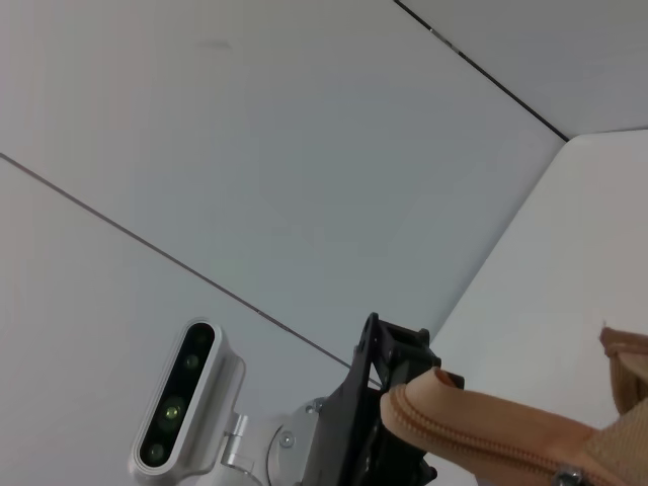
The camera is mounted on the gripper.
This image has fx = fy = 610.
The surface at (553, 300) has a depth from the camera of 24.8 inches.
The surface at (537, 256) has a depth from the camera of 27.6 inches.
The surface at (100, 93) has a depth from the camera of 26.7 inches.
The surface at (64, 154) has a depth from the camera of 26.7 inches.
The surface at (254, 331) has a depth from the camera of 29.5 inches.
The surface at (463, 373) has a depth from the camera of 27.4 inches.
The surface at (555, 290) sits 25.2 inches from the camera.
